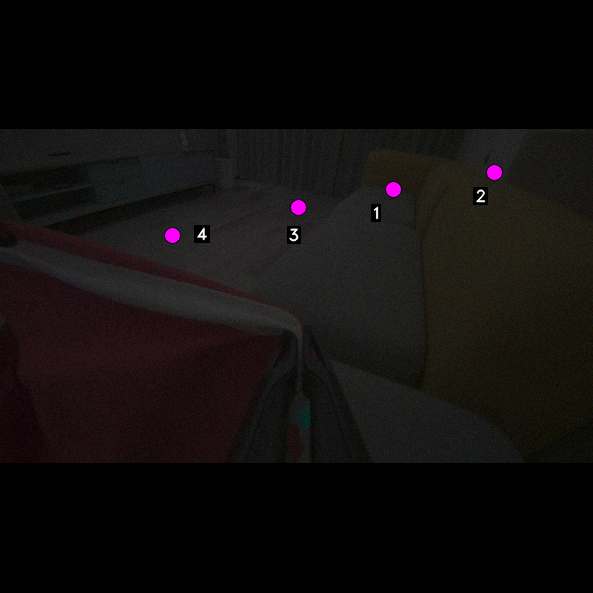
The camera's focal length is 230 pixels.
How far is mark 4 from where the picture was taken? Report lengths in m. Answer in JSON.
{"estimate_m": 1.86}
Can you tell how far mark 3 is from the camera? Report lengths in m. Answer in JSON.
{"estimate_m": 2.79}
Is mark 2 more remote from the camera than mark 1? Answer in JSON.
{"estimate": false}
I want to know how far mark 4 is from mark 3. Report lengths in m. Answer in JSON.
{"estimate_m": 1.55}
